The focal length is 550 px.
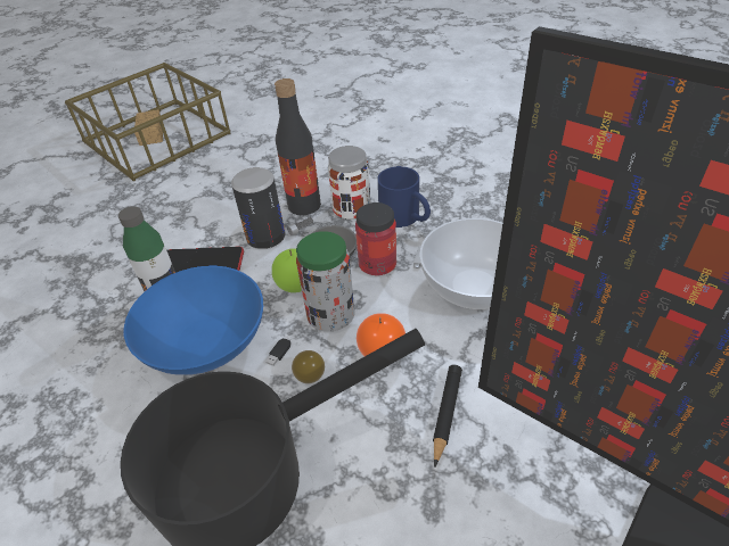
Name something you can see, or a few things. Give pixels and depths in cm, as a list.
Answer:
- marker [447, 411]: 66.1 cm
- plug [278, 352]: 75.3 cm
- pot [228, 452]: 65.4 cm
- bowl [463, 261]: 85.8 cm

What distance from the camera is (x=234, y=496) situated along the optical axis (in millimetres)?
615

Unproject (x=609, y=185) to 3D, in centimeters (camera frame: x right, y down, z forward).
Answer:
(15.2, -5.4, 34.3)

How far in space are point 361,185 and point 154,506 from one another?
21.77 inches

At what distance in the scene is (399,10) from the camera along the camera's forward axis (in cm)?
167.3

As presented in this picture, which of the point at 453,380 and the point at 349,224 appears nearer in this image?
the point at 453,380

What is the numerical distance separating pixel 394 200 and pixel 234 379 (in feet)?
1.353

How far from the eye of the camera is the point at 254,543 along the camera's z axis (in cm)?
57.3

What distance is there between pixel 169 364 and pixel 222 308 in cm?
11.5

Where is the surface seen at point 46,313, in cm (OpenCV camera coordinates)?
(-48.2, 6.1, 84.0)

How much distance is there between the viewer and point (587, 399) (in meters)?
0.472

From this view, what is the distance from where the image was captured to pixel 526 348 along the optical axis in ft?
1.581

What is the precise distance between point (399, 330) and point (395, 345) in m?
0.104

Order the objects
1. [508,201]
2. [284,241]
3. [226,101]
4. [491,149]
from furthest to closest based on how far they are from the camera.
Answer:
[226,101], [491,149], [284,241], [508,201]

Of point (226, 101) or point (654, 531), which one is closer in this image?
point (654, 531)

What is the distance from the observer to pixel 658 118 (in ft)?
0.990

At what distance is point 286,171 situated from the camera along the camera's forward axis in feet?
3.017

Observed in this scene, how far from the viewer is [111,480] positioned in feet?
2.101
